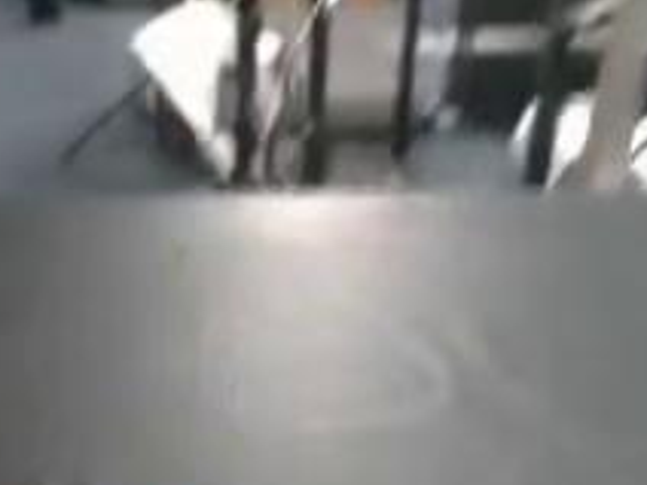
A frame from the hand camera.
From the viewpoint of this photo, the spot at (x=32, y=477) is 10.9 inches away.
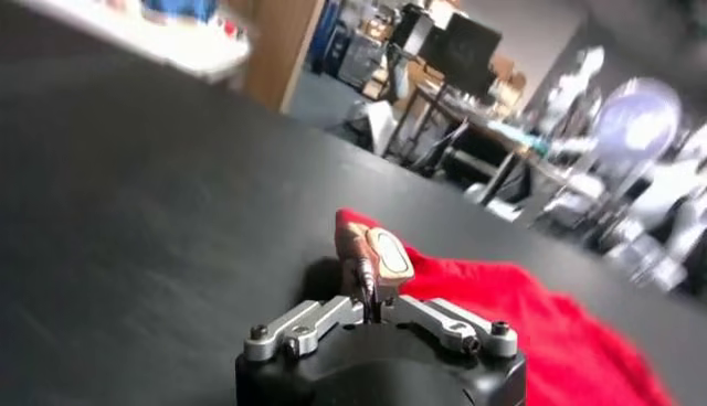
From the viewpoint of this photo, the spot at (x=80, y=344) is 6.0 inches away.
